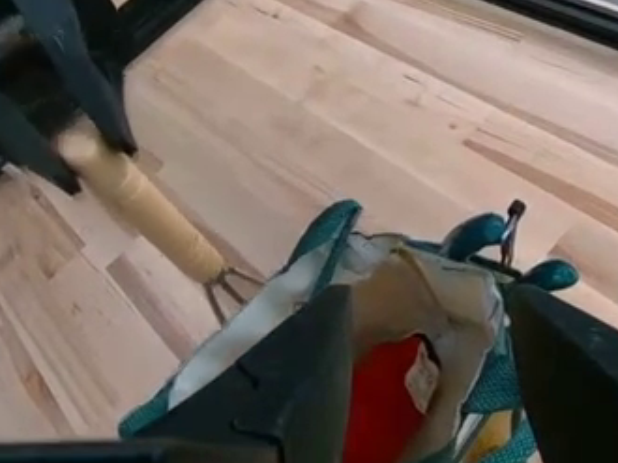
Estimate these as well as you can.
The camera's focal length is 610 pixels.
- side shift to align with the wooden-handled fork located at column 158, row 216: Left by 0.10 m.
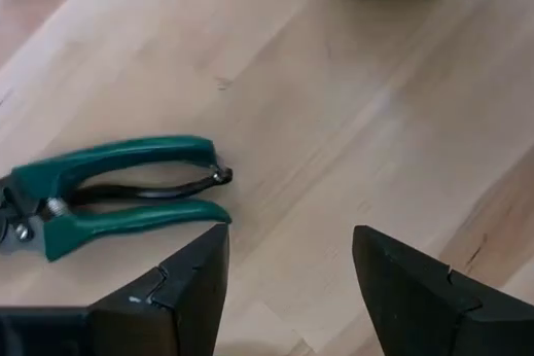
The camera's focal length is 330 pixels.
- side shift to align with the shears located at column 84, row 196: Left by 0.10 m.
